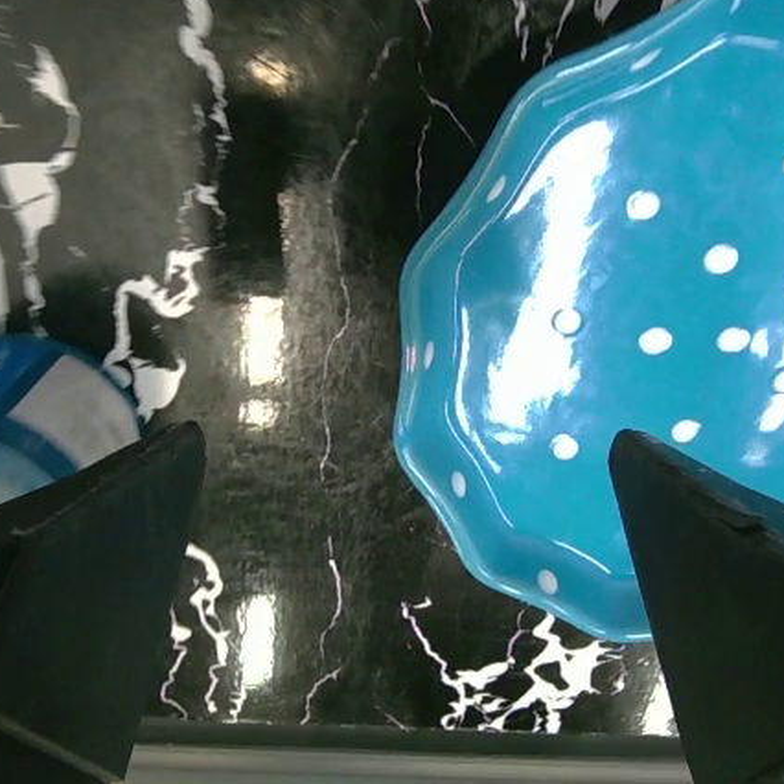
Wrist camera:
the blue plate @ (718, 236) L/R of the jaws	right
the blue plate forward offset from the gripper tips along the approach axis	6.7 cm
